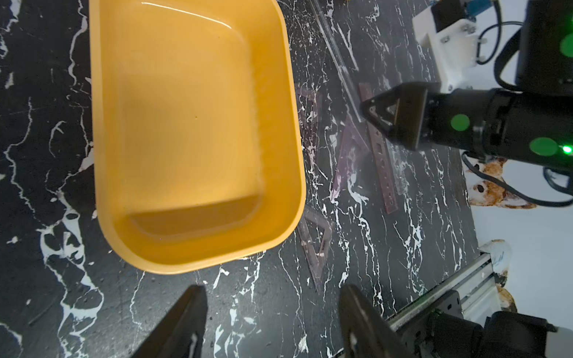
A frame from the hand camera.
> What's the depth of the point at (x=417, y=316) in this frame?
0.420m
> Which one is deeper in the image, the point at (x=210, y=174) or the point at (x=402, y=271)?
The point at (x=402, y=271)
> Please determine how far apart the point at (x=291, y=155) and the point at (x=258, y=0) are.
0.153m
